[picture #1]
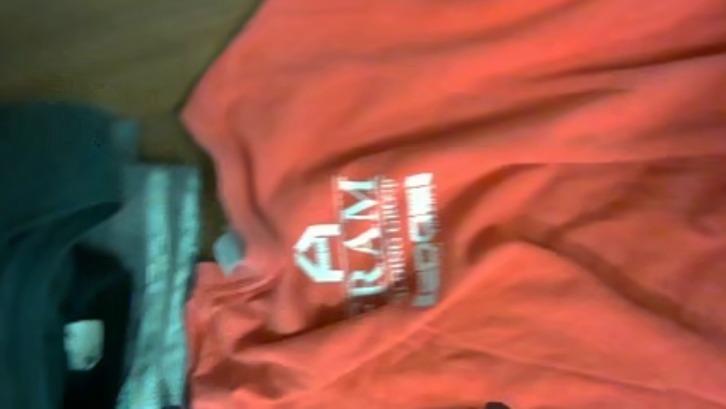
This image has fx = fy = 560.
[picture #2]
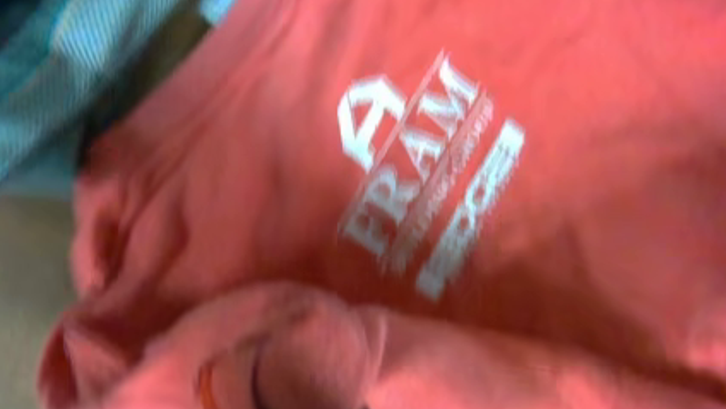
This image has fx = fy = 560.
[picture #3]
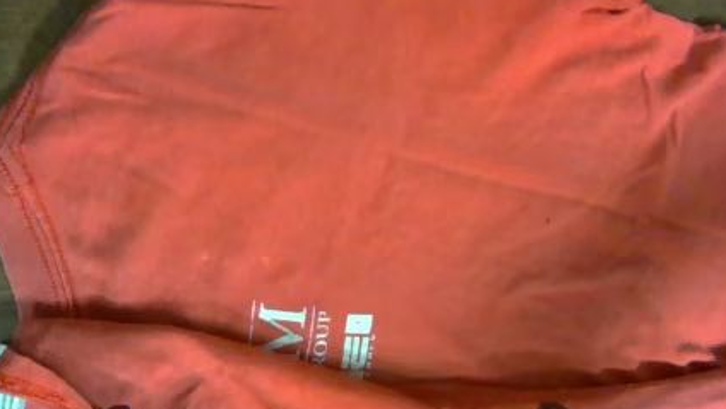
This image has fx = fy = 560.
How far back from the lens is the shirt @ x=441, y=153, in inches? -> 11.5
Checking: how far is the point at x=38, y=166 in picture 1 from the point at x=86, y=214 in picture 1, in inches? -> 1.5
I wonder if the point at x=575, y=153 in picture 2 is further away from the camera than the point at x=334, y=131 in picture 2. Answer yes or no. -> yes
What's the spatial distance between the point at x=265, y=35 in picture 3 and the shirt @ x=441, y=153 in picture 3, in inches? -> 4.2
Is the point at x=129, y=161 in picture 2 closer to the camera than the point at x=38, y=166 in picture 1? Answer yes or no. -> yes
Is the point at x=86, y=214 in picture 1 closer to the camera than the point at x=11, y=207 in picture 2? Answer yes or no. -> no
